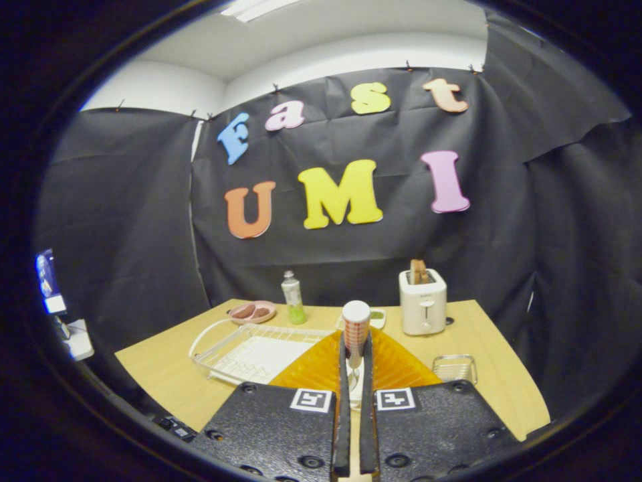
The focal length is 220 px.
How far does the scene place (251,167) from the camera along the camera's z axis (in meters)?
1.010

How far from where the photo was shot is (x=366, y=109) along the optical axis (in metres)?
0.807

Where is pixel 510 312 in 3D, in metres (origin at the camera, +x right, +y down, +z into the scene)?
(0.854, 0.380, 0.645)

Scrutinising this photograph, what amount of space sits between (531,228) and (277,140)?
4.245 feet

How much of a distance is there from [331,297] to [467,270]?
60.7 centimetres

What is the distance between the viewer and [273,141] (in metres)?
0.965

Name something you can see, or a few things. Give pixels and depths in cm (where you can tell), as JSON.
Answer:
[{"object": "wooden table", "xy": [497, 348], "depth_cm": 31.3}, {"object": "small wire basket", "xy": [456, 367]}, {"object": "clear dish rack", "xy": [244, 354]}, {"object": "small white dish", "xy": [380, 315], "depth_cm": 67.4}, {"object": "orange ribbed plate", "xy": [399, 367]}, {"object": "white toaster", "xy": [423, 302], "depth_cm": 48.5}]

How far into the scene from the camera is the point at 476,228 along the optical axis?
0.713 metres

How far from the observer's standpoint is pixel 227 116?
1.061 m

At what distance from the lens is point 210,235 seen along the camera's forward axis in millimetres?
1112

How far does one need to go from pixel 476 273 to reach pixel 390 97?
102.0 cm

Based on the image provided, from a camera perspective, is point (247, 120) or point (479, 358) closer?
point (479, 358)

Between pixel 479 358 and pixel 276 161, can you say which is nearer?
pixel 479 358

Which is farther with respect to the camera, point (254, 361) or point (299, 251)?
point (299, 251)

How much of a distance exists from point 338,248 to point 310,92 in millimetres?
964

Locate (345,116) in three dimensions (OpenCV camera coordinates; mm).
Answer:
(85, -668, 846)

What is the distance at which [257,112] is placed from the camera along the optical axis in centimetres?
99.2

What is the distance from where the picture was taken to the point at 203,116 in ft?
3.620
